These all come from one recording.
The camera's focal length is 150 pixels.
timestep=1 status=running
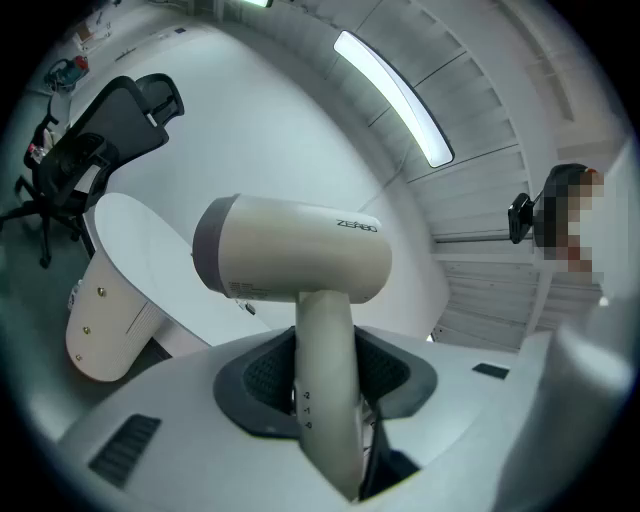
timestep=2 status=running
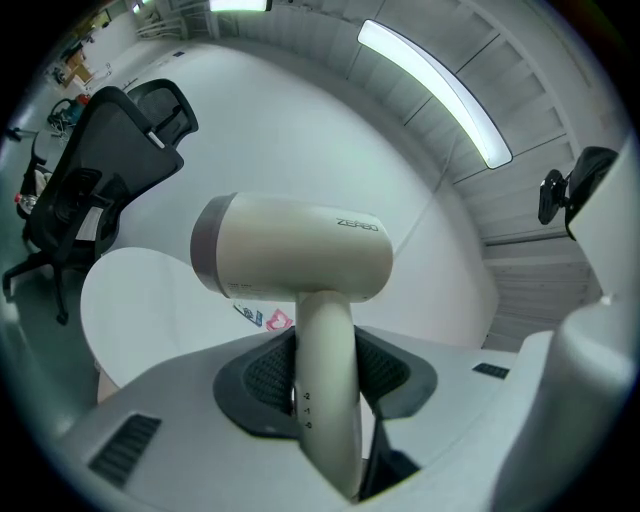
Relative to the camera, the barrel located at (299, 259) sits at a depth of 3.6 in.
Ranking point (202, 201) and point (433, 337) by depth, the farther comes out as point (433, 337).
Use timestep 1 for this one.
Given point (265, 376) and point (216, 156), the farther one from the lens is point (216, 156).
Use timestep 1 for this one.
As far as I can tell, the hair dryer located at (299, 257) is 3.6 in from the camera.
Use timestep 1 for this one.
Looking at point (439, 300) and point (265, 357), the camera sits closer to point (265, 357).
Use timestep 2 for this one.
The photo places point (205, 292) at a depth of 17.7 in.
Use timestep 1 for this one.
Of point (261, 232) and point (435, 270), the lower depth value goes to point (261, 232).
